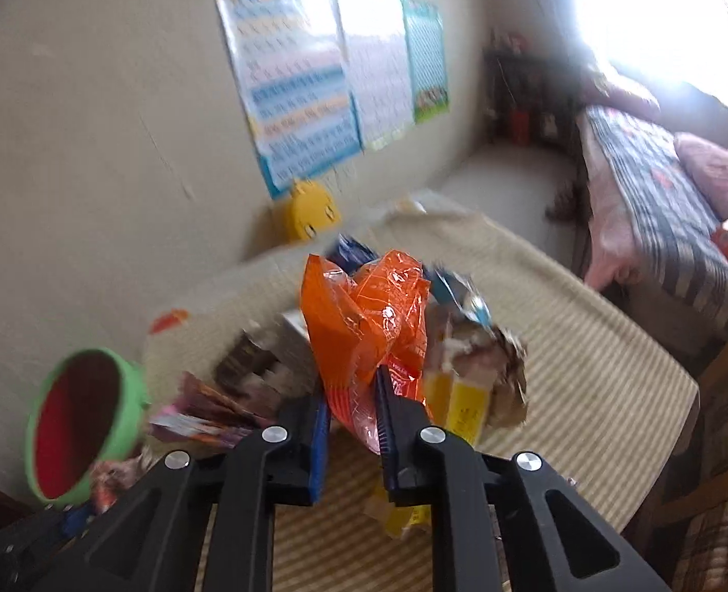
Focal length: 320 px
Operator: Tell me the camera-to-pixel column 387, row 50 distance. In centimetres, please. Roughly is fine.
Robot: approx. 86cm
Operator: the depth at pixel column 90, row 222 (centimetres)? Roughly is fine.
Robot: approx. 39cm
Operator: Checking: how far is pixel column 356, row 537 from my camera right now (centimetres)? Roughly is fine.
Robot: approx. 18cm
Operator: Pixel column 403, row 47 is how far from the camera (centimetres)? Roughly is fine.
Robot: approx. 92cm
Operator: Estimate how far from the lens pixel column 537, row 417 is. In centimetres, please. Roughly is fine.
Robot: approx. 23cm
